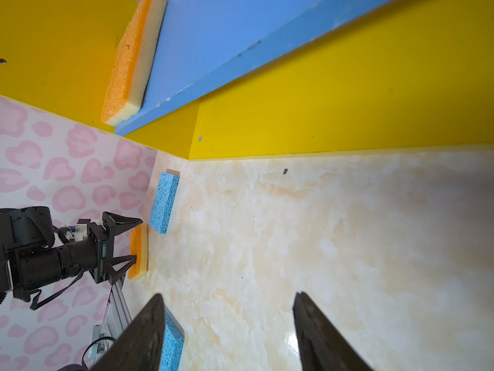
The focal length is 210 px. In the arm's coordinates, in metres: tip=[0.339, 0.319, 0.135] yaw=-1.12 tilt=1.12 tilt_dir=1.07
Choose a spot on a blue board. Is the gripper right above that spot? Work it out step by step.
Blue board: pixel (220, 37)
Where the gripper would land: (343, 288)
Offset right in the picture ≈ 0.021 m, ignoring height (the point only appears left of the landing spot because of the viewpoint)
Offset up in the picture ≈ 0.120 m
Picture right, in the arm's axes = (cos(yaw), sin(yaw)) = (cos(-1.12), sin(-1.12)) = (0.436, -0.900)
Picture up, in the arm's axes = (-sin(yaw), cos(yaw)) = (0.900, 0.436)
Move = offset right × picture right + offset up × picture up = 0.021 × (0.436, -0.900) + 0.120 × (0.900, 0.436) = (0.117, 0.033) m
Target = tip + move = (0.339, 0.319) + (0.117, 0.033) = (0.456, 0.352) m
Distance to move = √(0.117² + 0.033²) = 0.122 m
Lined up (within 0.02 m)? 0.122 ≥ 0.02, so no
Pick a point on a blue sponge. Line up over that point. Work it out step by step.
Blue sponge: pixel (169, 181)
Where the gripper would land: (343, 288)
Offset right in the picture ≈ -0.315 m
Offset up in the picture ≈ 0.181 m
Picture right, in the arm's axes = (cos(yaw), sin(yaw)) = (cos(-1.12), sin(-1.12)) = (0.436, -0.900)
Picture up, in the arm's axes = (-sin(yaw), cos(yaw)) = (0.900, 0.436)
Move = offset right × picture right + offset up × picture up = -0.315 × (0.436, -0.900) + 0.181 × (0.900, 0.436) = (0.026, 0.362) m
Target = tip + move = (0.339, 0.319) + (0.026, 0.362) = (0.365, 0.681) m
Distance to move = √(0.026² + 0.362²) = 0.363 m
Already lined up (within 0.02 m)? 0.363 ≥ 0.02, so no
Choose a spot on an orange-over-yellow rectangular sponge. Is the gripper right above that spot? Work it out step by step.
Orange-over-yellow rectangular sponge: pixel (136, 50)
Where the gripper would land: (343, 288)
Offset right in the picture ≈ -0.089 m
Offset up in the picture ≈ 0.203 m
Picture right, in the arm's axes = (cos(yaw), sin(yaw)) = (cos(-1.12), sin(-1.12)) = (0.436, -0.900)
Picture up, in the arm's axes = (-sin(yaw), cos(yaw)) = (0.900, 0.436)
Move = offset right × picture right + offset up × picture up = -0.089 × (0.436, -0.900) + 0.203 × (0.900, 0.436) = (0.144, 0.169) m
Target = tip + move = (0.339, 0.319) + (0.144, 0.169) = (0.483, 0.488) m
Distance to move = √(0.144² + 0.169²) = 0.222 m
Lined up (within 0.02 m)? 0.222 ≥ 0.02, so no
